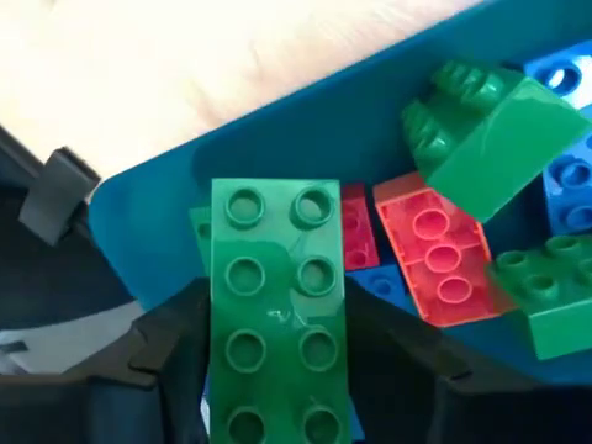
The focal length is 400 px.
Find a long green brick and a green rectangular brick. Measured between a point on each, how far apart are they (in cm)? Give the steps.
Long green brick: at (564, 279), depth ≈ 12.2 cm
Green rectangular brick: at (492, 127), depth ≈ 9.1 cm
Gap across the image ≈ 5.7 cm
Depth gap = 12.2 - 9.1 = 3.1 cm
Straight-line distance = sqrt(gap across the image^2 + depth gap^2) = sqrt(5.7^2 + 3.1^2) = 6.5 cm
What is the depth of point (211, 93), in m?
0.169
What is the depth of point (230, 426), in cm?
8.6
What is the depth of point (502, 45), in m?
0.135
